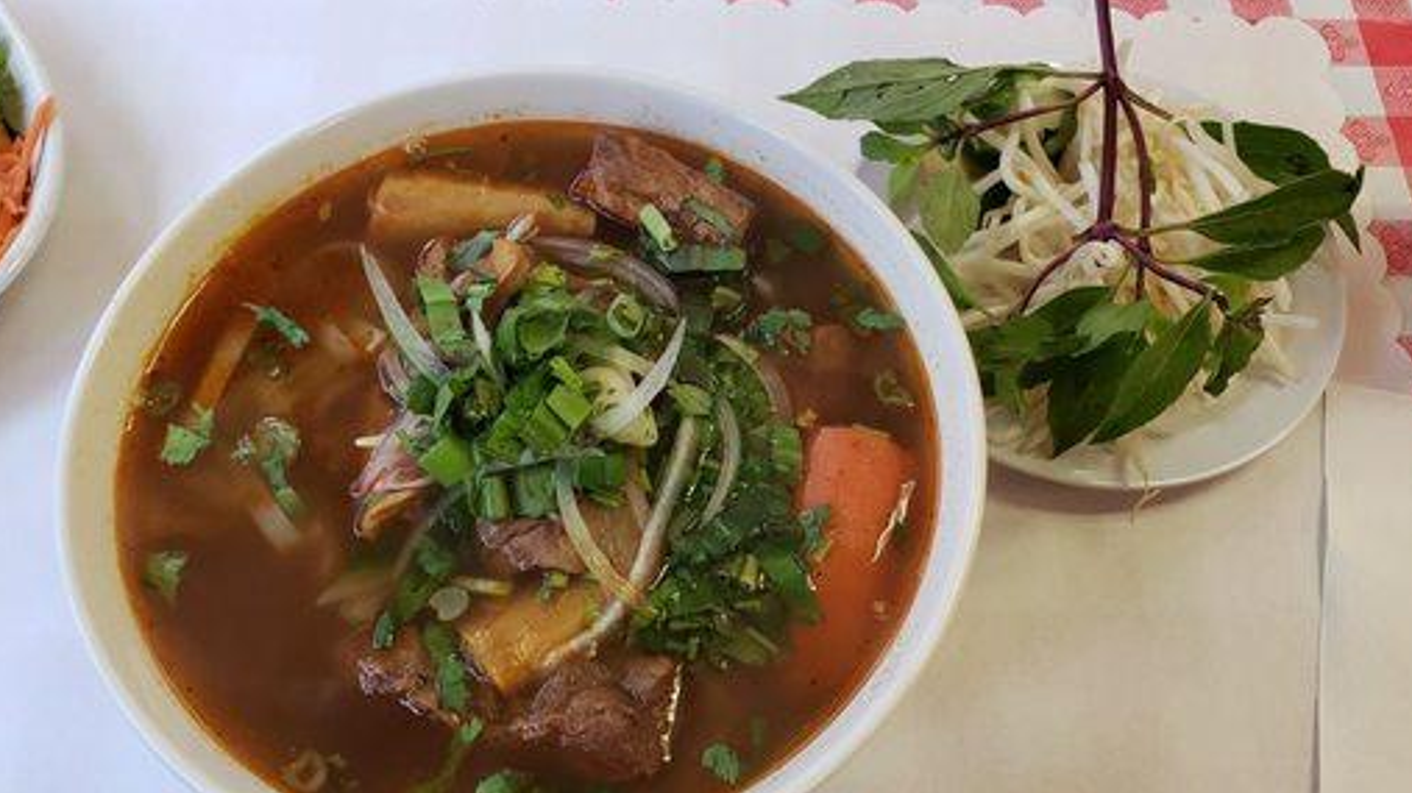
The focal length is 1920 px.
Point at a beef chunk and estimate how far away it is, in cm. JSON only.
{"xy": [661, 187], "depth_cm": 48.2}
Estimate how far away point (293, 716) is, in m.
0.436
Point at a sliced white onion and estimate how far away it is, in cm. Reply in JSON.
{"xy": [647, 546], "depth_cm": 44.9}
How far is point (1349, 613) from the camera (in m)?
0.508
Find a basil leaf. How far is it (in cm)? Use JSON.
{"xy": [898, 90], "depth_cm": 50.8}
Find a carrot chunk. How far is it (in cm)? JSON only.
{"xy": [850, 546], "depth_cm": 45.7}
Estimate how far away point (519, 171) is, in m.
0.498
